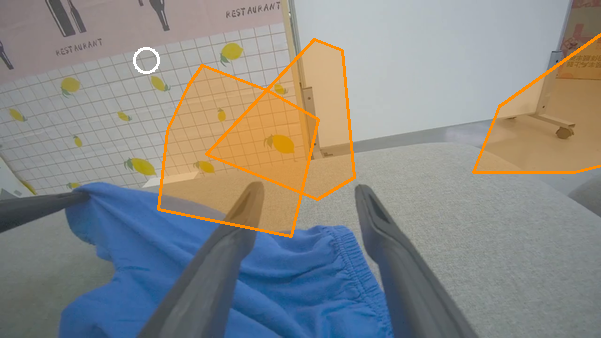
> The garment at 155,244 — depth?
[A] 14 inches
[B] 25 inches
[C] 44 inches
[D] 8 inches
D
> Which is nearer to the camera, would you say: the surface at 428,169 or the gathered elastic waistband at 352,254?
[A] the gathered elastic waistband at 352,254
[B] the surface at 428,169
A
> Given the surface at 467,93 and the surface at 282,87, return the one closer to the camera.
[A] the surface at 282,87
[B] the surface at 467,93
A
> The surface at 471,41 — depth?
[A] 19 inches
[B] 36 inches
B
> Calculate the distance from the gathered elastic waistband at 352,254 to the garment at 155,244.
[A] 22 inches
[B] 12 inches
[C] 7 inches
C
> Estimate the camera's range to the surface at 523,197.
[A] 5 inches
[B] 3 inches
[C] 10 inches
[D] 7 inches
C
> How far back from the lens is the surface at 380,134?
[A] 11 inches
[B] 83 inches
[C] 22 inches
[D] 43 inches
D
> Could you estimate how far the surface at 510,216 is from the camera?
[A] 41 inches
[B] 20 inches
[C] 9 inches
C
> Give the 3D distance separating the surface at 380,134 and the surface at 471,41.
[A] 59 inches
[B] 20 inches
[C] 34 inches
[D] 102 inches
B
